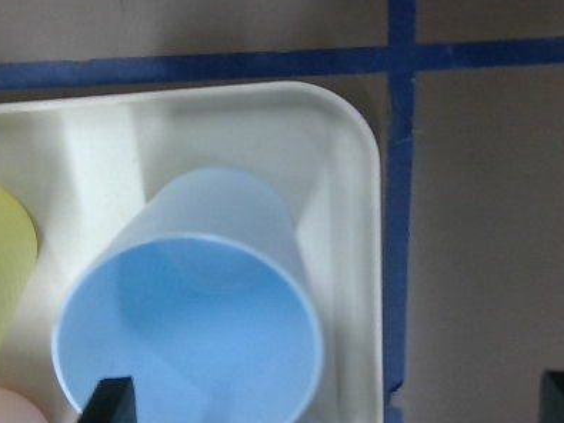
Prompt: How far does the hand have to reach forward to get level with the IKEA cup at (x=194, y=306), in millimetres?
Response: About 101 millimetres along the axis.

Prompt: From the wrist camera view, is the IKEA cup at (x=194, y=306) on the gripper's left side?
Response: Yes

